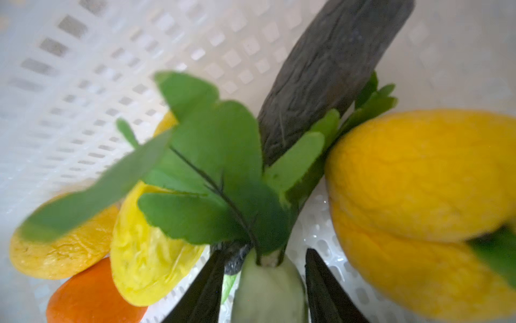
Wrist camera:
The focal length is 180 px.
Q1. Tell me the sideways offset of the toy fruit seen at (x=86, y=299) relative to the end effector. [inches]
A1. Left by 4.4 inches

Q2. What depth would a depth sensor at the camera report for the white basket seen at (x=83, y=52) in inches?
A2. 2.8 inches

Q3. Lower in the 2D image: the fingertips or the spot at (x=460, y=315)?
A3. The spot at (x=460, y=315)

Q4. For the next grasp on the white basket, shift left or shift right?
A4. Left

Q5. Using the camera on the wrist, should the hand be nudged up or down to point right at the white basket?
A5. Up

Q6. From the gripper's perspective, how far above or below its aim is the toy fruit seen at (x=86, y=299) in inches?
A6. Down by 1.6 inches

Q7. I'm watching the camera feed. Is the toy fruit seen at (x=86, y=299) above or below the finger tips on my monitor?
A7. Below

